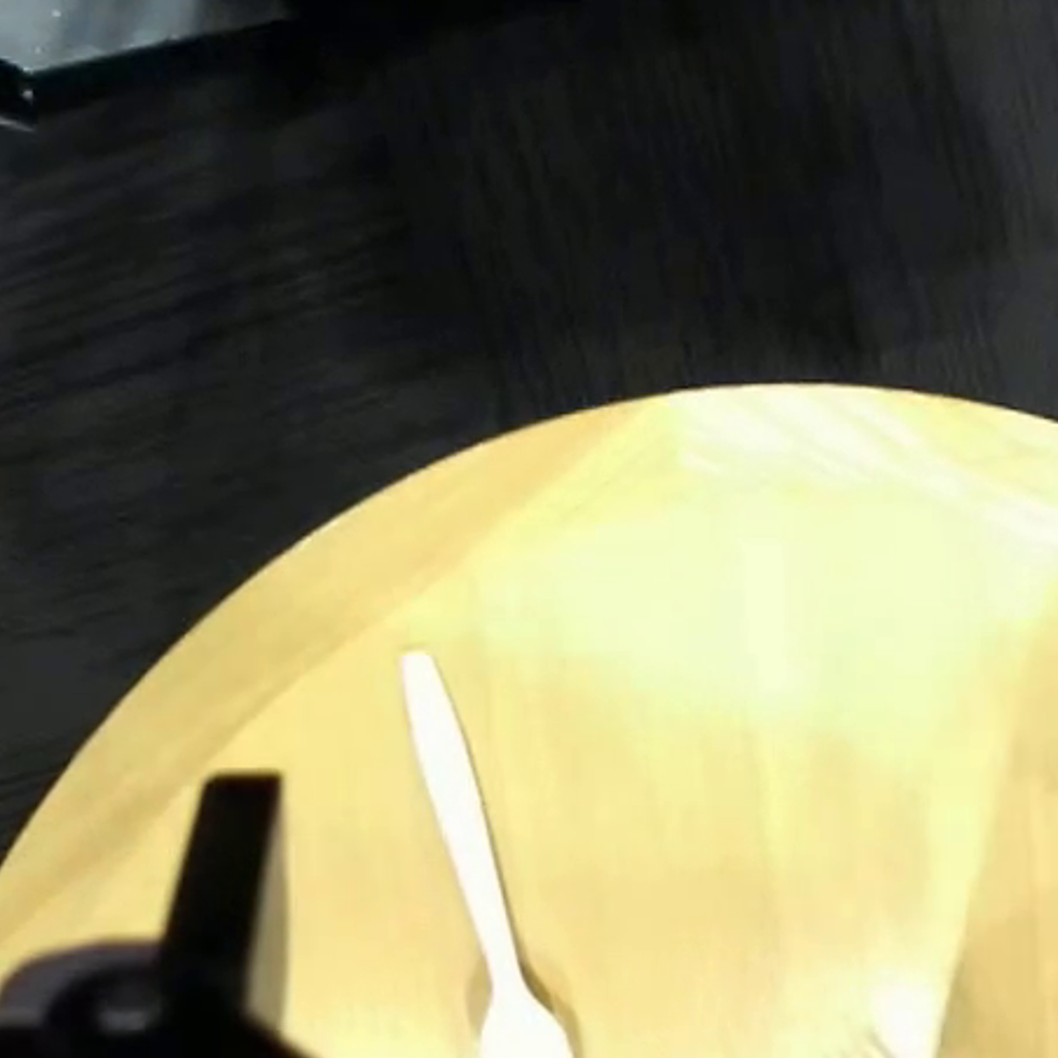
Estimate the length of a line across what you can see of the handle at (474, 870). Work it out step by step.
True size ~ 10.8 cm
Opposite edges: (414, 650), (507, 989)
Size in pixels = sqrt((507 - 414)**2 + (989 - 650)**2) = 352 px
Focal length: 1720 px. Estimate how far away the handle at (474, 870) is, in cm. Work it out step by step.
Depth = focal length * true size / size in pixels = 1720 * 10.8 / 352 = 52.8 cm
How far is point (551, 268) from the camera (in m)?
1.087
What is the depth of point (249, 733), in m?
0.512
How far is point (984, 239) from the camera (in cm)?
108.3
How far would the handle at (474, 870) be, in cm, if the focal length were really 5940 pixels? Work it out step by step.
Depth = focal length * true size / size in pixels = 5940 * 10.8 / 352 = 182.3 cm
